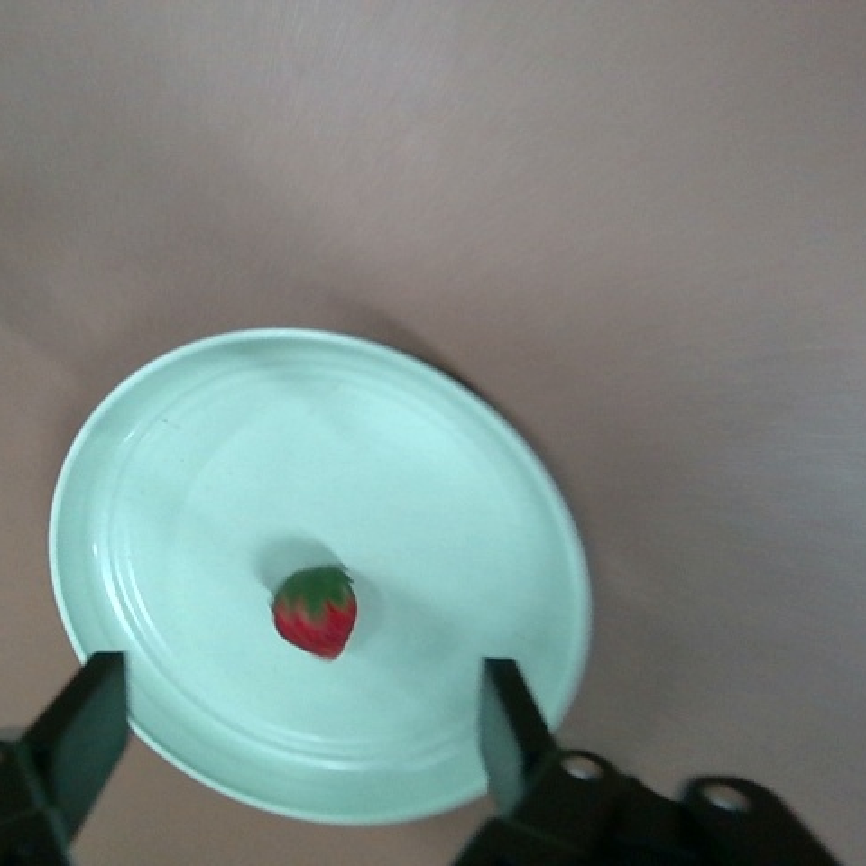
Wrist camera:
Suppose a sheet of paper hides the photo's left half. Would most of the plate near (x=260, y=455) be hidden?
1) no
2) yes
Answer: 2) yes
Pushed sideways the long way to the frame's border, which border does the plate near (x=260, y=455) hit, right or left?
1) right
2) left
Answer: 1) right
